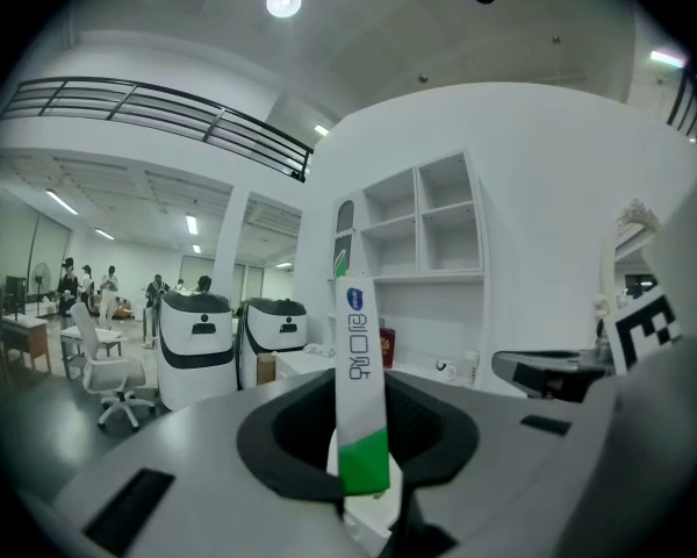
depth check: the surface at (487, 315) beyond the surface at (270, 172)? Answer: No.
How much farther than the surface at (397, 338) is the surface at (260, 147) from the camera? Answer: 1.13 m.
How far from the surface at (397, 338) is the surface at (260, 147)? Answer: 3.20 m.
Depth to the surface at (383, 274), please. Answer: 1.25 m.
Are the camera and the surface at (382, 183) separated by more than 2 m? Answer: No.
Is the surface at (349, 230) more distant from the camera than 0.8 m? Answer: Yes.
